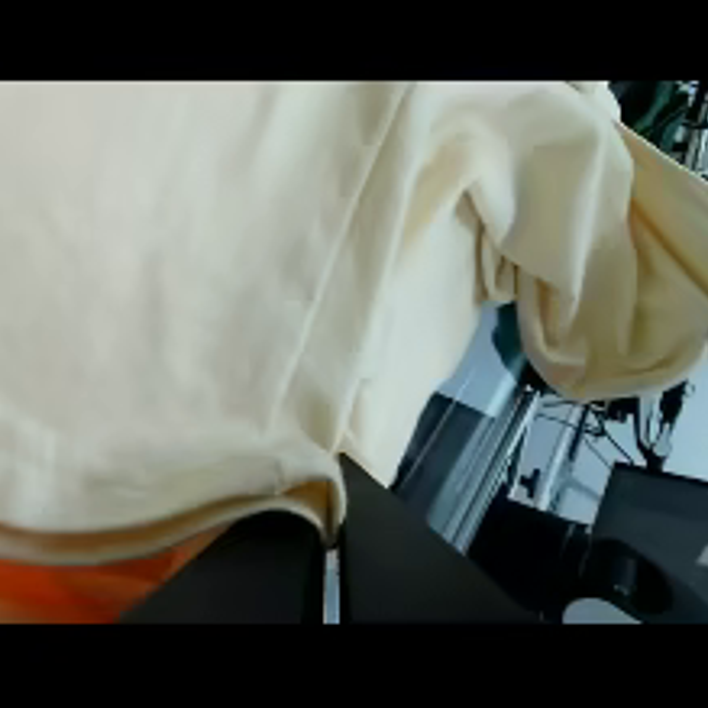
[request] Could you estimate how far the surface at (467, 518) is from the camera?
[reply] Roughly 652 millimetres from the viewpoint.
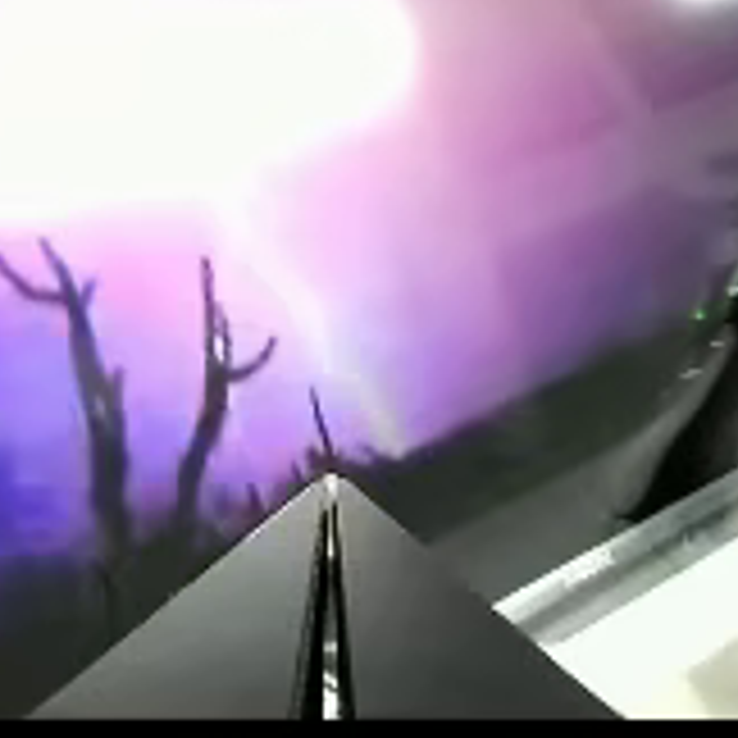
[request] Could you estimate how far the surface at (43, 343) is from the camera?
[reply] Roughly 409 millimetres from the viewpoint.
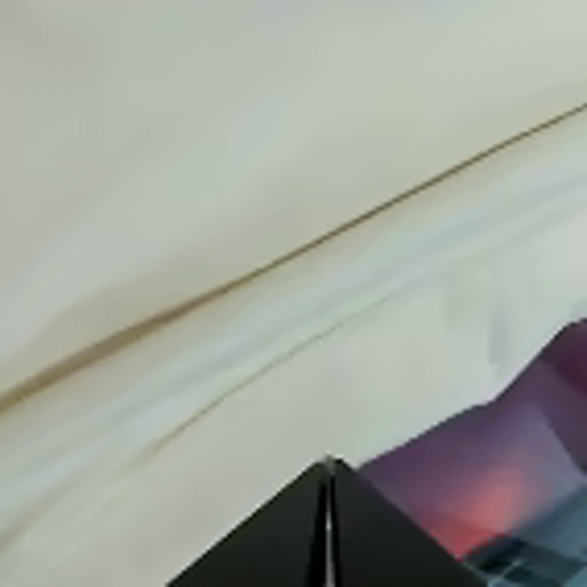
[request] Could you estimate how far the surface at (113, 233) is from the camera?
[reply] Roughly 262 millimetres from the viewpoint.
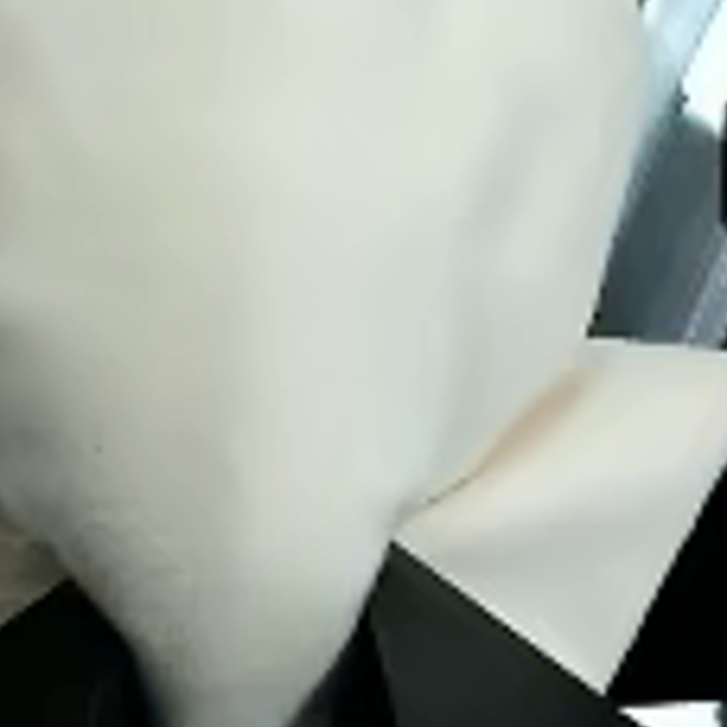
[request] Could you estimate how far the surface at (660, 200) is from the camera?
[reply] Roughly 640 millimetres from the viewpoint.
